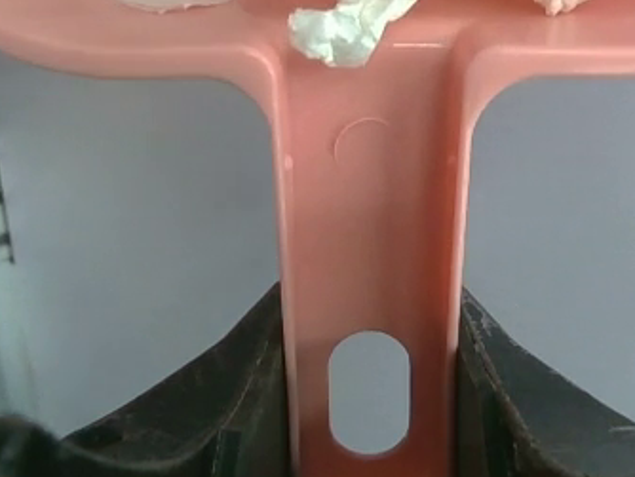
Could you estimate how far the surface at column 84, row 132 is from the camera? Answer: 42.1cm
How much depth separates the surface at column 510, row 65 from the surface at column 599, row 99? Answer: 20.5cm
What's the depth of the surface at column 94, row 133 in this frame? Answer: 41.6cm
